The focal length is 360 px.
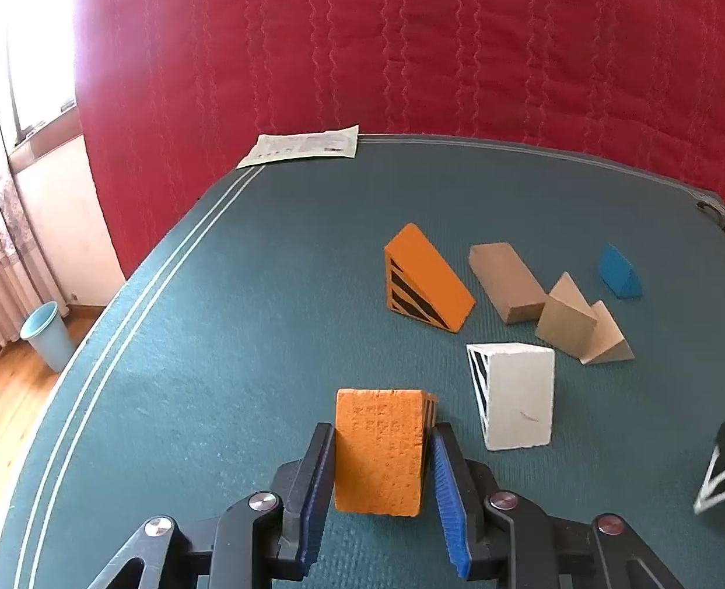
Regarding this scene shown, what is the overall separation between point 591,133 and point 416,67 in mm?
272

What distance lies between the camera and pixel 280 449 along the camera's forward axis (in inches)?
5.44

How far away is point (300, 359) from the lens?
177mm

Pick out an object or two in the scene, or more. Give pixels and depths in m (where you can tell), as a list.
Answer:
- bright window (41,76)
- small blue wastebasket (47,335)
- teal-covered bench (210,303): 0.217 m
- red quilted bedspread (444,35): 0.391 m

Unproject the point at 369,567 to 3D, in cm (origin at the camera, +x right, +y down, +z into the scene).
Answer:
(0.1, 9.4, 9.8)

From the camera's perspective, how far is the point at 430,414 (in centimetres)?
12.2

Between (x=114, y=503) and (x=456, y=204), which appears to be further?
(x=456, y=204)

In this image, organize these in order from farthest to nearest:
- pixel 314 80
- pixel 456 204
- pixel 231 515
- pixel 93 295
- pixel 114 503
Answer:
pixel 93 295
pixel 314 80
pixel 456 204
pixel 114 503
pixel 231 515

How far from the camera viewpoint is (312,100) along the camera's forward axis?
0.473 metres

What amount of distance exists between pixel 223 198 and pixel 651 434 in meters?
0.394

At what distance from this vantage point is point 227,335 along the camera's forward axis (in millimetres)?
193

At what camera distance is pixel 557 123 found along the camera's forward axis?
0.428m

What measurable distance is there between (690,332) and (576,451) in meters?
0.146

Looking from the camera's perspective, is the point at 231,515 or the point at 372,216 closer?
the point at 231,515

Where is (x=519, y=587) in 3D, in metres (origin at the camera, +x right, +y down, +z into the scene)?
(0.028, 0.052, 0.044)

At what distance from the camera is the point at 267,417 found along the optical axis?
15.1 cm

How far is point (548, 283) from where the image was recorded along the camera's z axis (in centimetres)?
21.1

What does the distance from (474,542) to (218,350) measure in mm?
163
